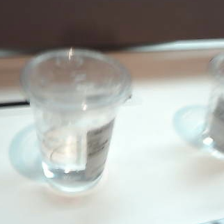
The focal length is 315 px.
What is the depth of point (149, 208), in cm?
31.8
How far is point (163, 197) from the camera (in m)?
0.330
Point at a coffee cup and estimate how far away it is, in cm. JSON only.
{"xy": [74, 122], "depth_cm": 25.2}
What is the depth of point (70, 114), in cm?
24.6
